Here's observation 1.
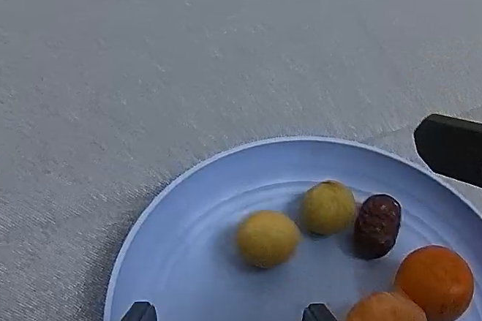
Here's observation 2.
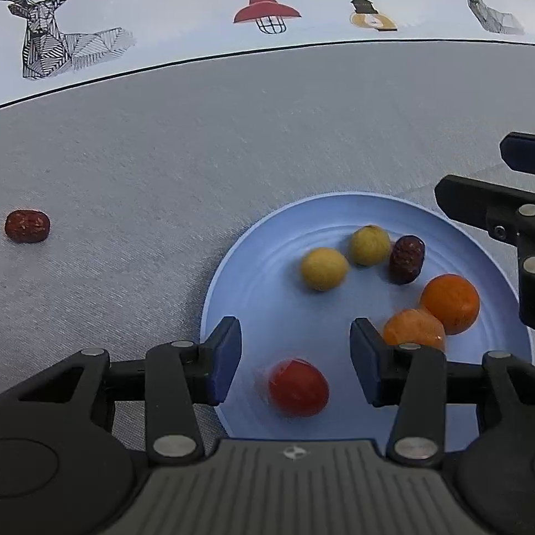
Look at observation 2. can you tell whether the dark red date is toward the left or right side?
right
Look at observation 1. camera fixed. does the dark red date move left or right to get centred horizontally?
left
